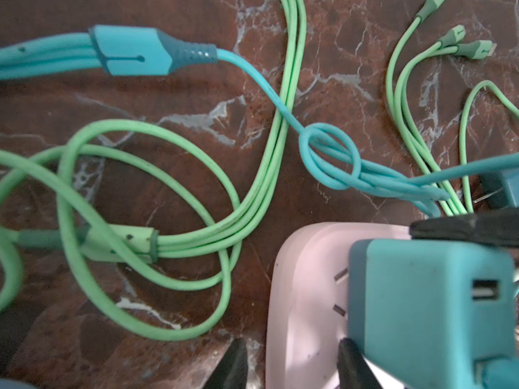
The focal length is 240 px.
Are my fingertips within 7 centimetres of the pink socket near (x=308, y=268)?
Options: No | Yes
Yes
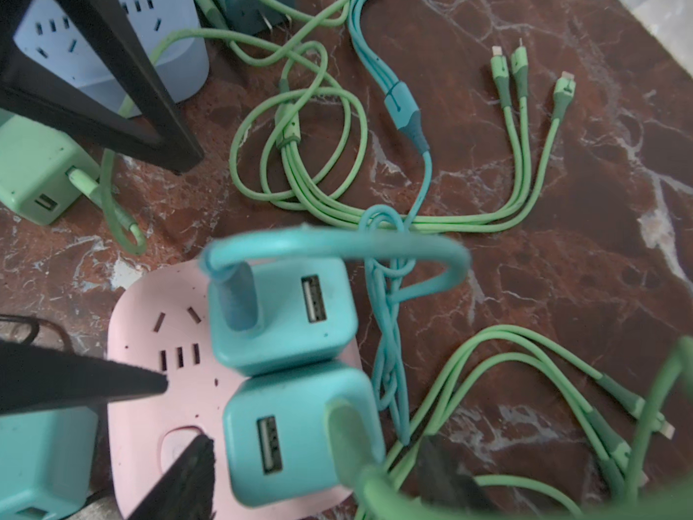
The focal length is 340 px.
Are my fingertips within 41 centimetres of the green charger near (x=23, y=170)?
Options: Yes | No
Yes
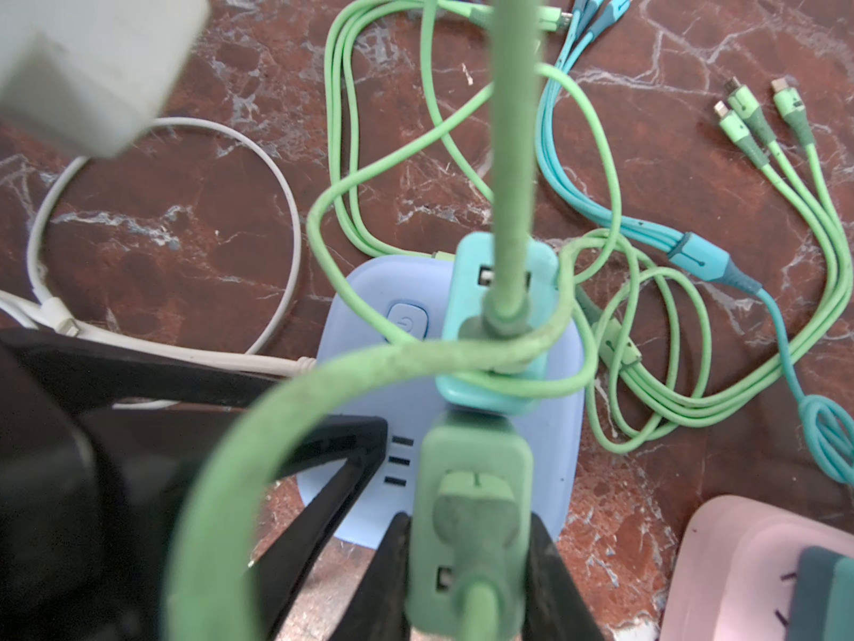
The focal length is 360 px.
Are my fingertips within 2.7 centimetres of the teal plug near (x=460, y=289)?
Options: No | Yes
No
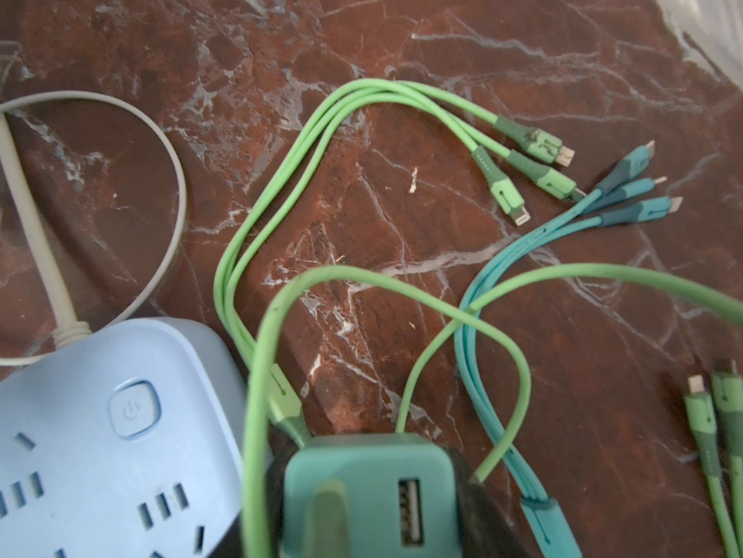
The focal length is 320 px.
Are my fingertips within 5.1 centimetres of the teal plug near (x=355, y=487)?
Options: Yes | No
Yes
